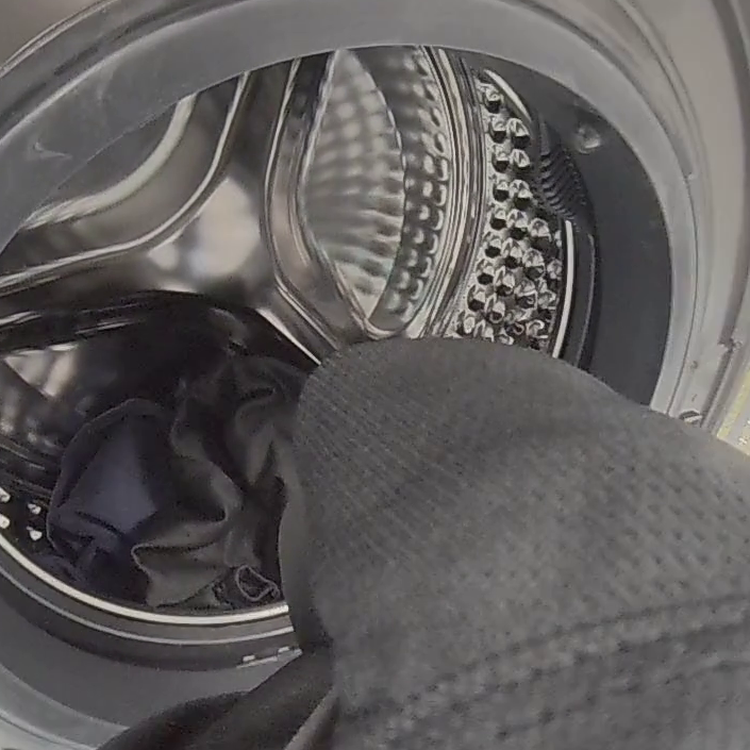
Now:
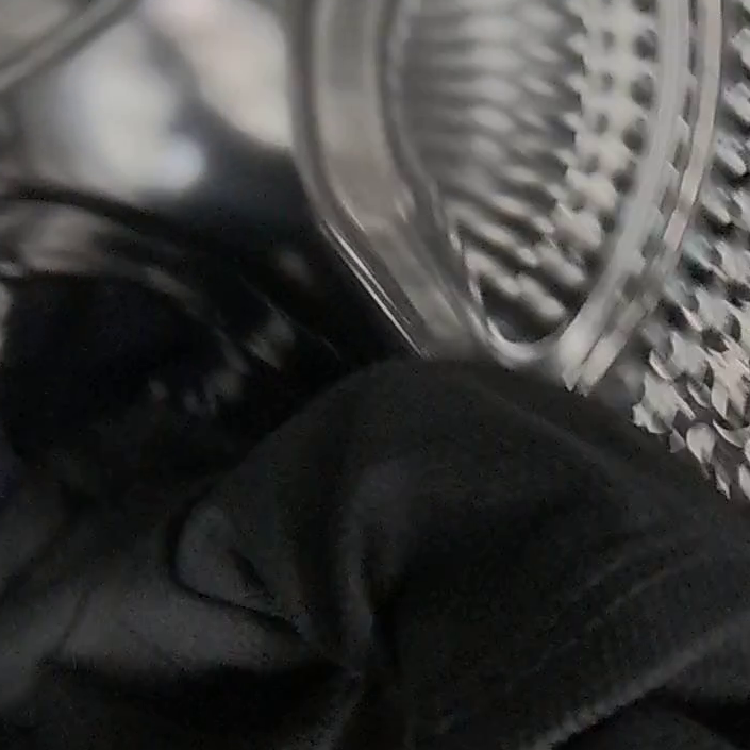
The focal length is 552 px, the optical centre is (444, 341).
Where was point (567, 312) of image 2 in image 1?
[408, 306]
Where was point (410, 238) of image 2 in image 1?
[314, 285]
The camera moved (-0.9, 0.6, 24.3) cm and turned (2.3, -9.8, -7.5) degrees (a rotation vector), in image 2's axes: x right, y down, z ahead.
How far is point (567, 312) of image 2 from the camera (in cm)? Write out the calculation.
Same point in image 1: (408, 306)
Lens distortion: small
Corrected for the turn = (408, 306) rotated by (-2.3, 9.8, 7.5) degrees = (506, 330)
Shift in x = 506 − 567 = -61 px
Pixels from centre = 506 − 444 = 62 px
Depth = (focal length × move right − pixels from centre × move ahead) ÷ shift = (552 × (-0.9) − 62 × 24.3) ÷ (-61) = (-496.8 − 1506.6) ÷ (-61) = -2003.4 ÷ (-61) = 32.8 cm
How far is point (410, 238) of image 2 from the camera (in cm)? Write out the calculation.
Same point in image 1: (314, 285)
Lens distortion: small
Corrected for the turn = (314, 285) rotated by (-2.3, 9.8, 7.5) degrees = (417, 298)
Shift in y = 298 − 238 = 60 px
Pixels from centre = 298 − 341 = -43 px
Depth = (focal length × move down − pixels from centre × move ahead) ÷ shift = (552 × 0.6 − (-43) × 24.3) ÷ 60 = (331.2 − (-1044.9)) ÷ 60 = 1376.1 ÷ 60 = 22.9 cm
